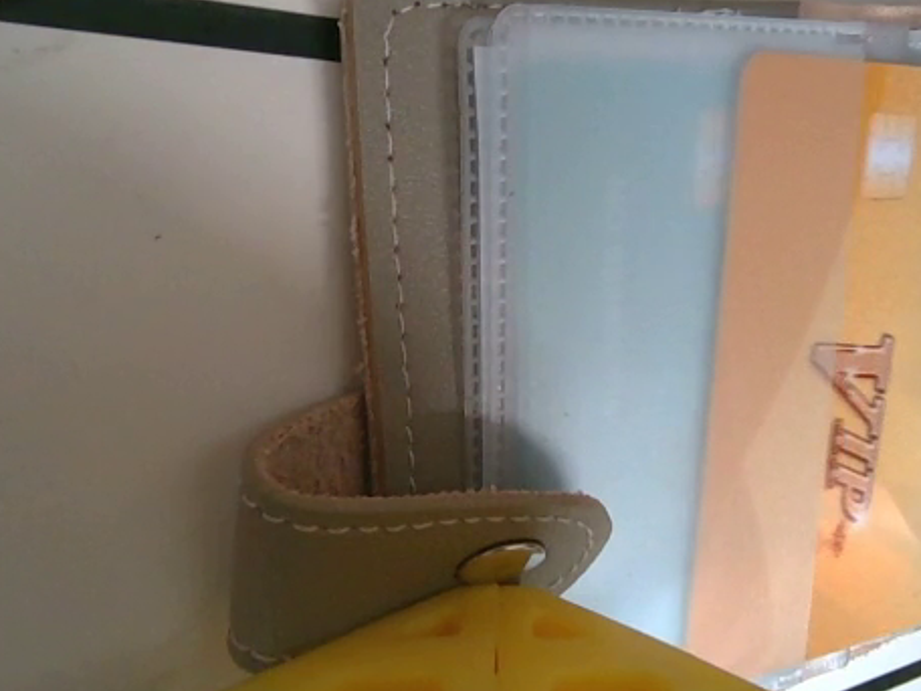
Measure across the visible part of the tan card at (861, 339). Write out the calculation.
Real size ≈ 8.4 cm
Endpoints: (831, 651), (888, 66)
Size in pixels = √((888 - 831)² + (651 - 66)²) = 588 px
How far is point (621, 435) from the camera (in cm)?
9.3
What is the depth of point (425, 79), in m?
0.08
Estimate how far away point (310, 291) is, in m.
0.08
